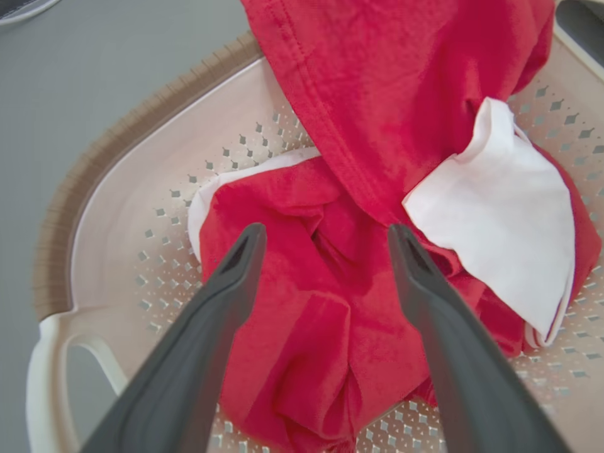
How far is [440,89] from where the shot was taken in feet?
0.50

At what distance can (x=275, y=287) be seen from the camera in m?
0.15

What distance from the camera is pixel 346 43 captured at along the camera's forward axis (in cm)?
13.6

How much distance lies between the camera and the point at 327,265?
0.17 m

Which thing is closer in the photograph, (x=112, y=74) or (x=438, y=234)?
(x=438, y=234)

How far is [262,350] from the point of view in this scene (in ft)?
0.47

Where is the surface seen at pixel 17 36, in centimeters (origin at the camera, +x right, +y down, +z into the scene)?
(-28.1, -18.8, 29.0)

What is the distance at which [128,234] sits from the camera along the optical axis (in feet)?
0.44

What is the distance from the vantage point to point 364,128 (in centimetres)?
16.3

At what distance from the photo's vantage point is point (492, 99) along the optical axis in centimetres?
14.3

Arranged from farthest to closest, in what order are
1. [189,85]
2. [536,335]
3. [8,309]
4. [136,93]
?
[136,93], [8,309], [536,335], [189,85]

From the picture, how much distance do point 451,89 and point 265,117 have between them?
0.10 metres

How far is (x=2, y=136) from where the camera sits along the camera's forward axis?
26.5 cm

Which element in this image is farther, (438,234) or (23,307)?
(23,307)

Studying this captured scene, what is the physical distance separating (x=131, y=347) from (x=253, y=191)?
93mm

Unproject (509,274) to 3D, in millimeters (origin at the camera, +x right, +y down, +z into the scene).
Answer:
(114, 26, 162)

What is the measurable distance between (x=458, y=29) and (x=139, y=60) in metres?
0.28

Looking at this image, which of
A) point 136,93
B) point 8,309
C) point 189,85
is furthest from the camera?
point 136,93

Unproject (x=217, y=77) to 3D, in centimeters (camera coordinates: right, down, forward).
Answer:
(-3.9, -6.8, 13.9)

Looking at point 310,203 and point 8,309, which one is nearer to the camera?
point 310,203

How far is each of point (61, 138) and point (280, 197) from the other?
22.3cm

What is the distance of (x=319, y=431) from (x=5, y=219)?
0.948 feet

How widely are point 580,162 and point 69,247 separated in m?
0.27
